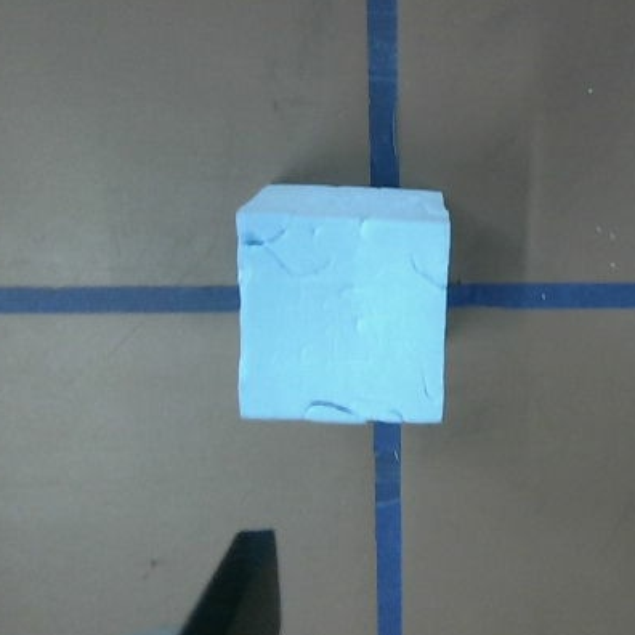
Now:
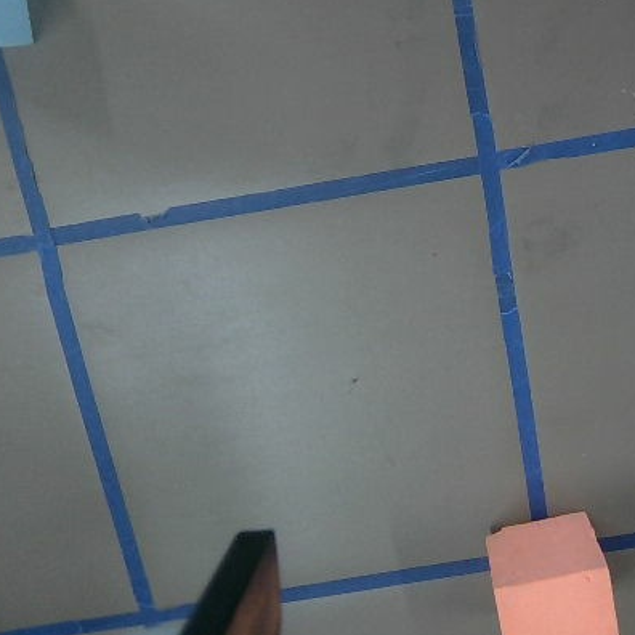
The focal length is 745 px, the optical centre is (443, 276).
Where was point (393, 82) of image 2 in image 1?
[261, 159]
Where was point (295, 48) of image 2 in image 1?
[114, 83]
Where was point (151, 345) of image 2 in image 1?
out of view
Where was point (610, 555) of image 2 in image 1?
out of view
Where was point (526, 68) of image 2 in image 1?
[464, 172]
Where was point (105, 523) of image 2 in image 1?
out of view
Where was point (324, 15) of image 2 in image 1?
[165, 39]
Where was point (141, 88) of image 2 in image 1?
out of view
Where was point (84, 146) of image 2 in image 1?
out of view
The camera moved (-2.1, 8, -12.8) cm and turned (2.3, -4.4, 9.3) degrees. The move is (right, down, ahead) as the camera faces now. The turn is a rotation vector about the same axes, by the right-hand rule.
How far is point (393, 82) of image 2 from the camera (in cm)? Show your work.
In image 1: (261, 159)
Lens distortion: small
Without the rotation = (261, 159) rotated by (-2.3, 4.4, -9.3) degrees = (307, 217)
Shift in y = 217 - 82 = 135 px
Pixels from centre = 217 - 276 = -59 px
Depth = (focal length * move down - pixels from centre * move ahead) / shift = (745 * 8 - (-59) * (-12.8)) / 135 = (5960 - 755.2) / 135 = 5204.8 / 135 = 38.6 cm
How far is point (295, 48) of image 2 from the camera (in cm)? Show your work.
In image 1: (114, 83)
Lens distortion: small
Without the rotation = (114, 83) rotated by (-2.3, 4.4, -9.3) degrees = (159, 169)
Shift in x = 159 - 295 = -136 px
Pixels from centre = 159 - 443 = -284 px
Depth = (focal length * move right - pixels from centre * move ahead) / shift = (745 * (-2.1) - (-284) * (-12.8)) / (-136) = (-1564.5 - 3635.2) / (-136) = -5199.7 / (-136) = 38.2 cm
